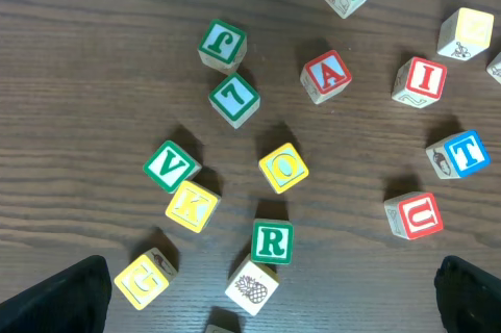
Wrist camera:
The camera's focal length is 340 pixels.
the pineapple-picture cube at pixel (252, 285) width estimate (cm): 3.2
the yellow cube at pixel (282, 165) width estimate (cm): 3.0
the yellow cube at pixel (282, 165) depth estimate (cm): 25.9
